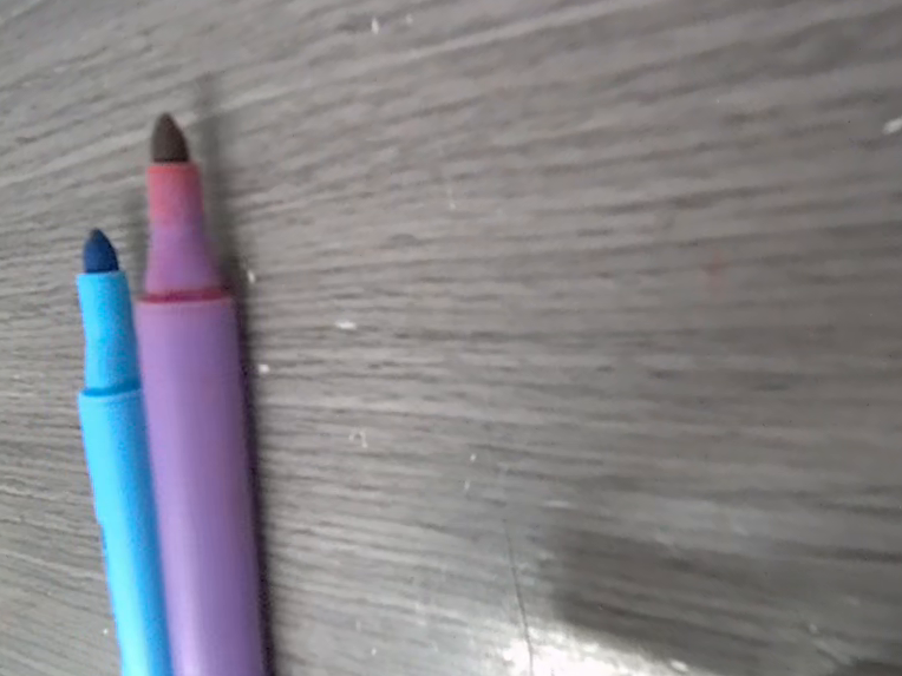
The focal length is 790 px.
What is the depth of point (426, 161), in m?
0.103
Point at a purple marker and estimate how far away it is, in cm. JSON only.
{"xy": [183, 316], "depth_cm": 12.0}
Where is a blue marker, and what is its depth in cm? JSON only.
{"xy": [112, 419], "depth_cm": 14.0}
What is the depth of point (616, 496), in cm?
9.8
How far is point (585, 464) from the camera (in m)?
0.099
